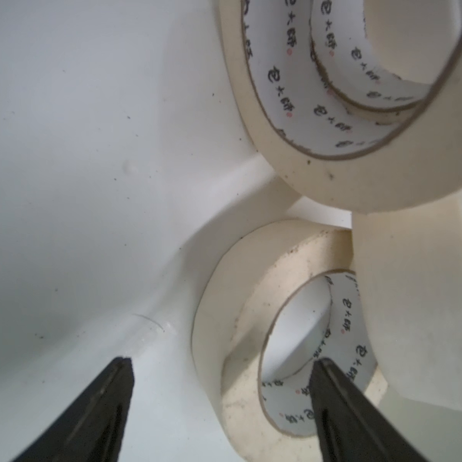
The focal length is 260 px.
what sideways move puts the gripper in line with the art tape roll located at 291,252 in millimetres? A rough figure will do. Answer: 27 to the right
How much reach is still needed along the approach axis to get level with the art tape roll located at 291,252 in millimetres? A rough figure will do. Digits only. Answer: 29
